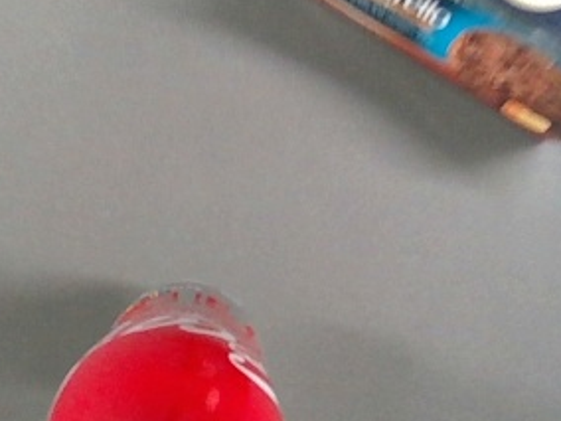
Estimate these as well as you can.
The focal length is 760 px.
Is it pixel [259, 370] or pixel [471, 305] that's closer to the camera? Pixel [259, 370]
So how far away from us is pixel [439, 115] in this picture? ~372mm
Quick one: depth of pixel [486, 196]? ~377mm
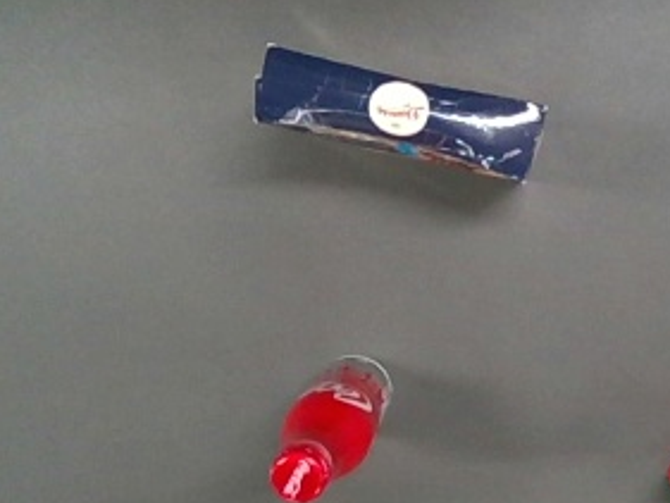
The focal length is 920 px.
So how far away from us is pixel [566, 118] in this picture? ~603mm
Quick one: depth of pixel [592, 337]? ~612mm
